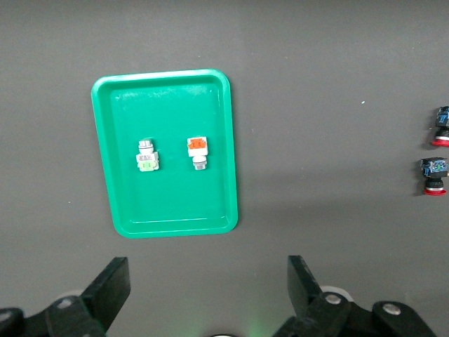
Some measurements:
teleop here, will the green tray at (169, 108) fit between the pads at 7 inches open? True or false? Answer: false
